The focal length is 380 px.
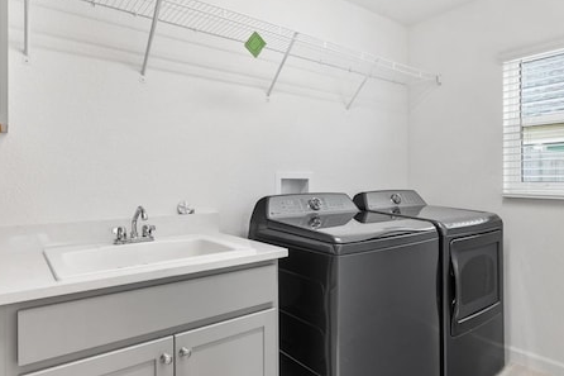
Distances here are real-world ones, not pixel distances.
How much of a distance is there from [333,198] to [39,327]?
60.9 inches

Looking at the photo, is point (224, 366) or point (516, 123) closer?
point (224, 366)

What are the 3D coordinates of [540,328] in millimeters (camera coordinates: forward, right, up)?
(2158, 1570, -851)

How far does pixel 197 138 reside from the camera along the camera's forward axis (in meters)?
1.95

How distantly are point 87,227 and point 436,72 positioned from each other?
245cm

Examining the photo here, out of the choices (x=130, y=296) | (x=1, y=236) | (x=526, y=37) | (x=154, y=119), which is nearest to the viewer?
(x=130, y=296)

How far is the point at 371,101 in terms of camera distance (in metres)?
2.69

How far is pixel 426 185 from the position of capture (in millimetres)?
2799

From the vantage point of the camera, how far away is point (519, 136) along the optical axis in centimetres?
229

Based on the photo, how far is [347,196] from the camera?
2.30m

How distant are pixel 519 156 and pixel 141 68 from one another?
7.36ft

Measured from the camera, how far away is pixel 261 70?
215 cm

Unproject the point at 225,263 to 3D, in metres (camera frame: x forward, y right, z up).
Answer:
(1.31, -0.19, -0.26)

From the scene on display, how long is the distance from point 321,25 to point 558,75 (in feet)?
4.79

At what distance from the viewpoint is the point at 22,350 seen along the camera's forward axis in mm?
1020

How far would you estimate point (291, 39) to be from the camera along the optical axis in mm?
2037

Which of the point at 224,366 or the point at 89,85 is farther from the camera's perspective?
the point at 89,85

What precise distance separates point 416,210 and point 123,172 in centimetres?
168

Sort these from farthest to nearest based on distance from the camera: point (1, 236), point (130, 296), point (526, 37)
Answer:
point (526, 37) → point (1, 236) → point (130, 296)

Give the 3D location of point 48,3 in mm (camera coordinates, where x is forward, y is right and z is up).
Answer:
(1589, -929, 741)

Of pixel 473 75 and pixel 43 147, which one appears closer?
pixel 43 147

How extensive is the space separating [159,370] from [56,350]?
30 cm

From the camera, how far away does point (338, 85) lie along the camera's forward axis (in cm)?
251
